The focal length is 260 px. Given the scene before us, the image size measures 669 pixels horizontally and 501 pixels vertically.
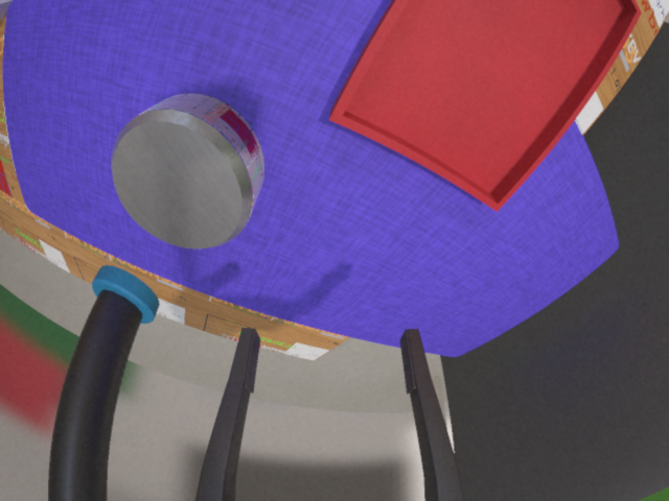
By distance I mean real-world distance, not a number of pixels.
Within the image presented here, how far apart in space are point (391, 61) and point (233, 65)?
73 millimetres

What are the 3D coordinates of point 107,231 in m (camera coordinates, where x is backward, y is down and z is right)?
(-0.171, -0.017, -0.203)

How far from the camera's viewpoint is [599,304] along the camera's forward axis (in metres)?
0.25

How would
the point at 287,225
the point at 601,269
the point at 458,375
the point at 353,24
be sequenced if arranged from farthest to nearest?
the point at 458,375 > the point at 601,269 > the point at 287,225 > the point at 353,24

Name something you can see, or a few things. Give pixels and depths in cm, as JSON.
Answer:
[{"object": "tray", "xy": [482, 82], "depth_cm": 9.6}, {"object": "can", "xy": [189, 170], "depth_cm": 10.0}]

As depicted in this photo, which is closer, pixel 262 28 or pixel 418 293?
pixel 262 28

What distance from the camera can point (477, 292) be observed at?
0.756ft

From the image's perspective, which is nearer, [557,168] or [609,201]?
[557,168]

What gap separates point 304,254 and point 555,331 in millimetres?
422

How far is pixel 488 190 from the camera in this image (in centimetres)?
14.3

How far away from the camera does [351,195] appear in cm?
15.3

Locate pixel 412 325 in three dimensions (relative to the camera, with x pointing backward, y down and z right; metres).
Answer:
(-0.274, 0.083, 0.087)

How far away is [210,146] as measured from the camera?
0.09 meters

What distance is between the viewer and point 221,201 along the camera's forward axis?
0.372 ft

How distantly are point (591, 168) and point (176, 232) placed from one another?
0.28m

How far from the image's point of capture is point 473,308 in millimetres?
253

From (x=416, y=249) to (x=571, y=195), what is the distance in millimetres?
138

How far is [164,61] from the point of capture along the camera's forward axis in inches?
3.45
